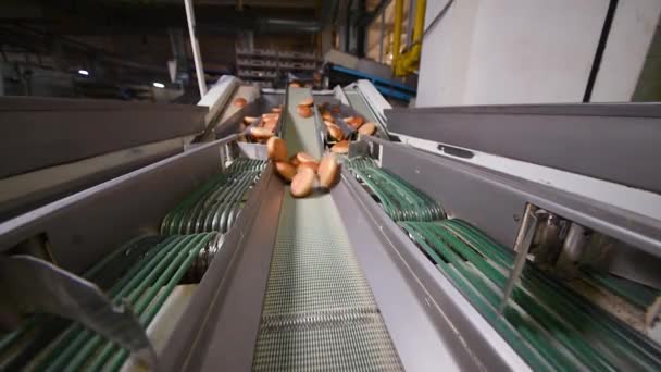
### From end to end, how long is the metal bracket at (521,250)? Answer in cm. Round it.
17 centimeters

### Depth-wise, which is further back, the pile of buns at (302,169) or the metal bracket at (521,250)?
the pile of buns

